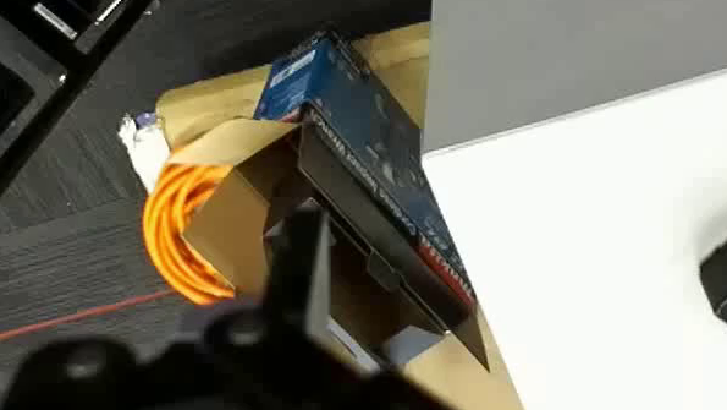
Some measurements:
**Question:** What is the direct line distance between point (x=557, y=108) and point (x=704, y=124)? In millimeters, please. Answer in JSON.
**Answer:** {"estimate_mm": 57}

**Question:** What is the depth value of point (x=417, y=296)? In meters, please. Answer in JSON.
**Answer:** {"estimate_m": 1.051}

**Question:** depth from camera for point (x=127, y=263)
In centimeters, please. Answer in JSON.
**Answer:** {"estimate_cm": 167.9}

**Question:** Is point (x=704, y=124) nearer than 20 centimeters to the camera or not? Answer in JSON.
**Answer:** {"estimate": false}

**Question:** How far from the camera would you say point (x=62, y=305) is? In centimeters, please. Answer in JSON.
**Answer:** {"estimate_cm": 174.6}

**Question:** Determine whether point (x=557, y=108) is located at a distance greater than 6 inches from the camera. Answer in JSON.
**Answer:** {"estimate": true}

